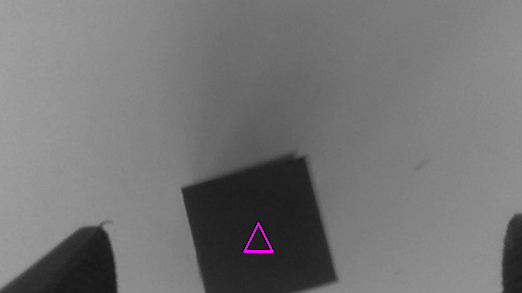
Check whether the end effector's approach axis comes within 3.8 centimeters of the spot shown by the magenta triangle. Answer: no
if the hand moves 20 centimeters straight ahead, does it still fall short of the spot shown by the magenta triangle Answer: no
